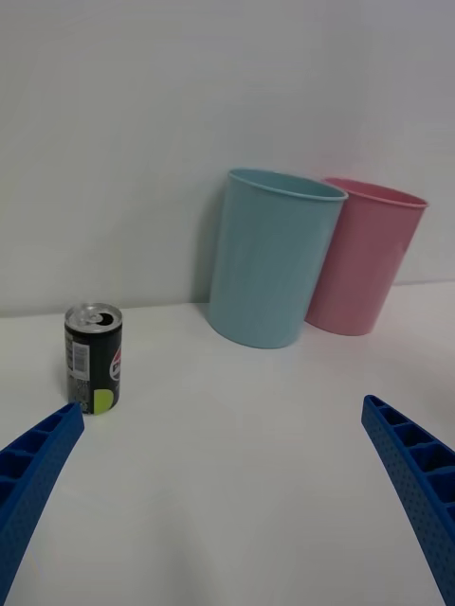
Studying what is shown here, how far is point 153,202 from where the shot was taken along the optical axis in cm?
51.9

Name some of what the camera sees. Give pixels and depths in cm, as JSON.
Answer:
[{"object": "can", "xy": [95, 359], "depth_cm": 34.3}]

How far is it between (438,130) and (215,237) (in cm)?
45.9

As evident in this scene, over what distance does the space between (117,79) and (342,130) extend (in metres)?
0.349

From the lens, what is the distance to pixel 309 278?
1.667 feet

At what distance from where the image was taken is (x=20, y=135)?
41.9 cm

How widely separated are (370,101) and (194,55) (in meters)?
0.297

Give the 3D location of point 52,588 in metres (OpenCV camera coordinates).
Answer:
(-0.109, 0.179, 0.233)

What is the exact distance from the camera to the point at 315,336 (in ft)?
1.977

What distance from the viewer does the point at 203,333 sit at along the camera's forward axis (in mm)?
552

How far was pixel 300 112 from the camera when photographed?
543mm

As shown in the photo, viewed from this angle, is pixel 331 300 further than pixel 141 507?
Yes

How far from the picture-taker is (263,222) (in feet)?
1.522

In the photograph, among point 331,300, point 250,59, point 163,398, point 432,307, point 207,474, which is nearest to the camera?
point 207,474

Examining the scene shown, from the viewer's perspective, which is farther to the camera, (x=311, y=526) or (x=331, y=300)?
(x=331, y=300)

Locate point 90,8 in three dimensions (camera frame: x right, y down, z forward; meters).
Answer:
(-0.144, -0.314, 0.391)

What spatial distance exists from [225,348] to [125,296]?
0.581 feet

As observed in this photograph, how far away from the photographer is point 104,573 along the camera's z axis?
0.802 ft
